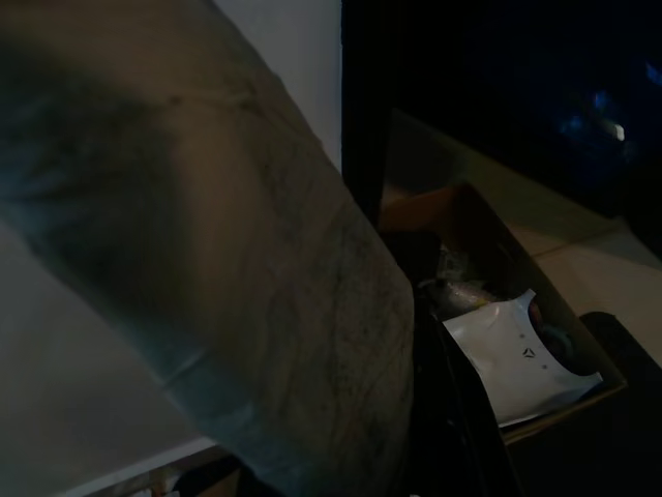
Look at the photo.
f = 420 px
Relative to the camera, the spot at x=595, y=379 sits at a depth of 57.7 cm.
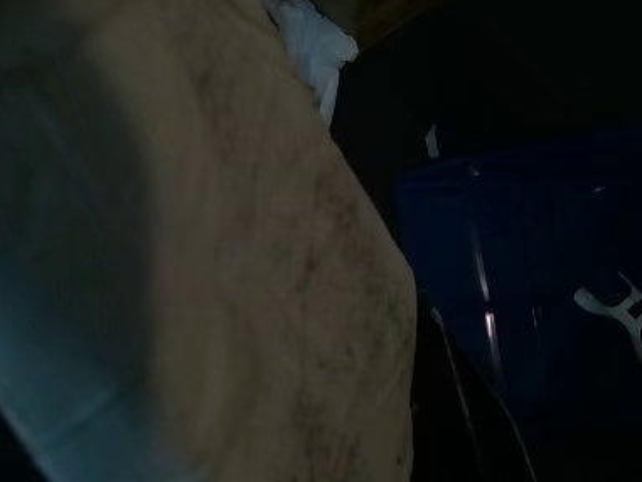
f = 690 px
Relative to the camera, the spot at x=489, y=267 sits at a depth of 62.6 cm.
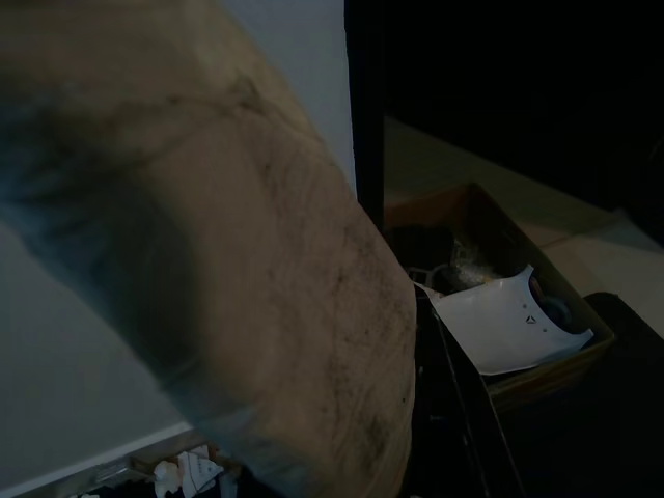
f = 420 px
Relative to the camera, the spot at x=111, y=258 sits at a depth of 4.8 cm.
